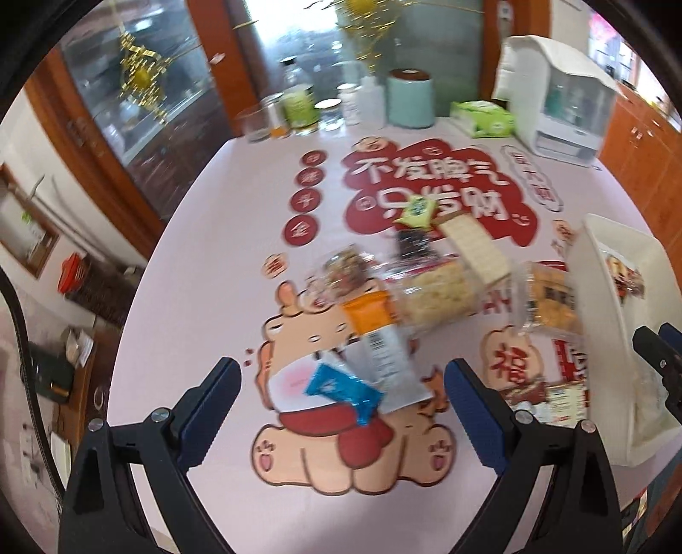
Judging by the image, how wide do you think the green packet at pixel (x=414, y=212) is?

43 mm.

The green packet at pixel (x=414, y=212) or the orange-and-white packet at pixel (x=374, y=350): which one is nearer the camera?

The orange-and-white packet.

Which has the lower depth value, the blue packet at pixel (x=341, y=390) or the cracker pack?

The blue packet.

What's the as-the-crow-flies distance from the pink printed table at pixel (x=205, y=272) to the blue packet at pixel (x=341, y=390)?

257 mm.

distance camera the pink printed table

345 mm.

